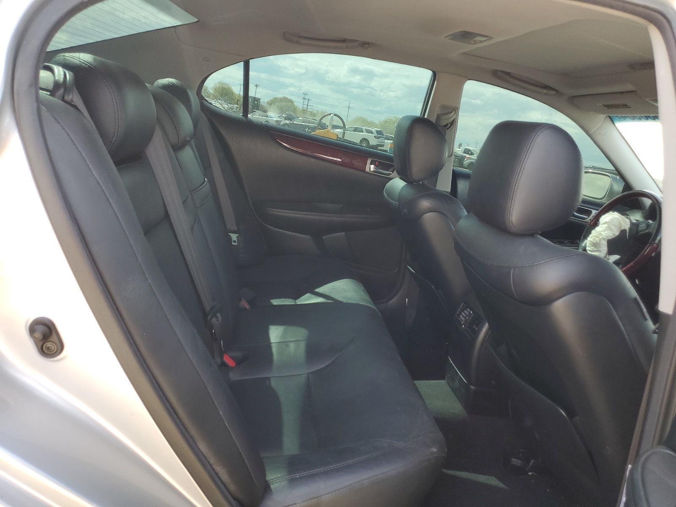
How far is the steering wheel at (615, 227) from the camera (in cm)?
190.9
